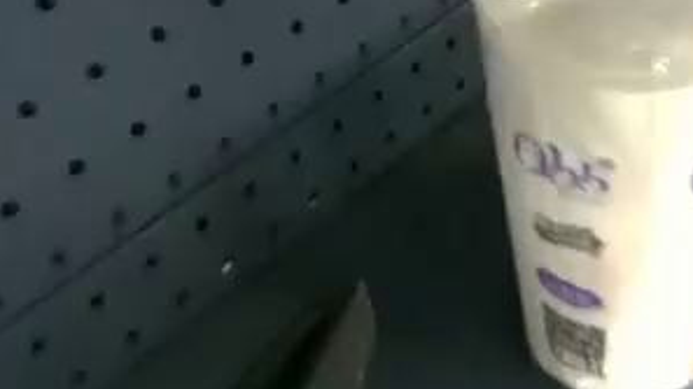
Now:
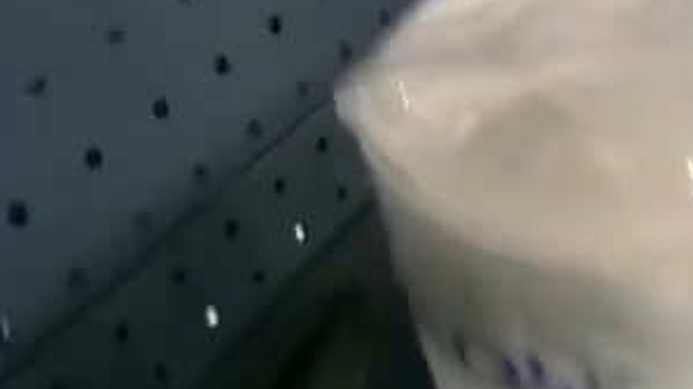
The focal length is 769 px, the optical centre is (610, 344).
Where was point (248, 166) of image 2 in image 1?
[397, 49]
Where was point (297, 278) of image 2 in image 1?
[418, 147]
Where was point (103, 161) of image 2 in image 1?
[302, 29]
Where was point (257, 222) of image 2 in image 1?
[397, 94]
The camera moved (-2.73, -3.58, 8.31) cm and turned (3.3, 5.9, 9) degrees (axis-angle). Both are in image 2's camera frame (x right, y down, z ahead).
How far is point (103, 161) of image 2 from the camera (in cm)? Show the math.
Match in image 1: (302, 29)
Lens distortion: small
Without the rotation = (302, 29) rotated by (-3.3, -5.9, -9) degrees = (169, 124)
Disparity in x = 169 - 103 = 66 px
Pixels from centre = 169 - 610 = -441 px
Depth = (focal length * move right - pixels from centre * move ahead) / disparity = (769 * (-2.73) - (-441) * 8.31) / 66 = (-2099.37 - (-3664.71)) / 66 = 1565.34 / 66 = 23.7 cm
